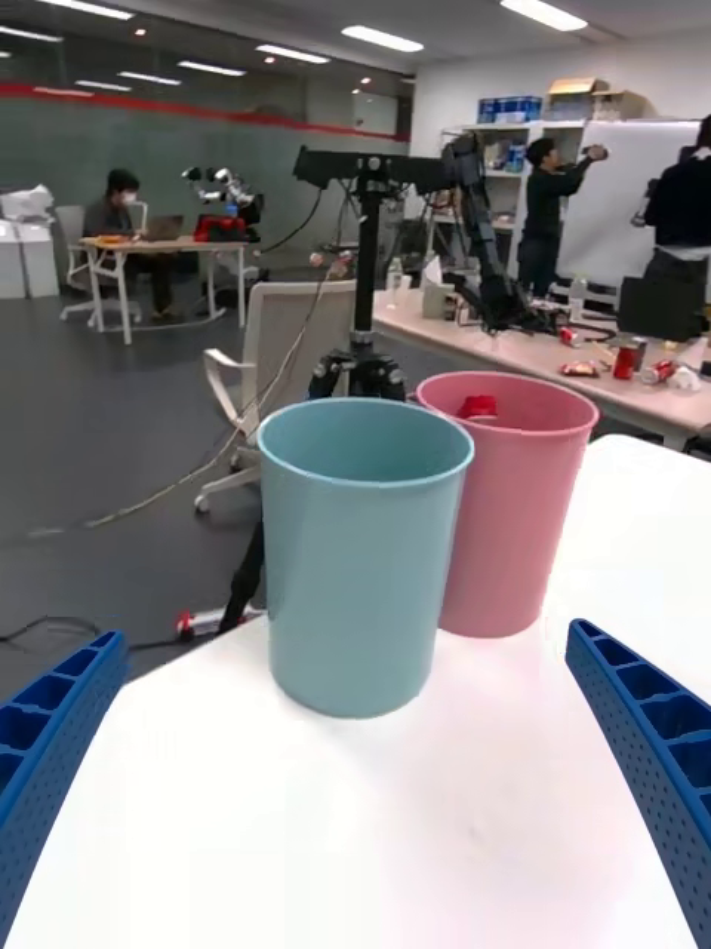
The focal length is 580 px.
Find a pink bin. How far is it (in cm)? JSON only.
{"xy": [511, 518], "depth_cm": 50.3}
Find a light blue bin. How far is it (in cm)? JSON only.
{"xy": [363, 564], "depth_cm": 40.2}
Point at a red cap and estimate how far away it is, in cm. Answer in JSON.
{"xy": [479, 405], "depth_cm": 59.3}
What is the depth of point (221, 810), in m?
0.40
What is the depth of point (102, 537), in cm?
222.2
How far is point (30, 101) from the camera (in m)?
5.52
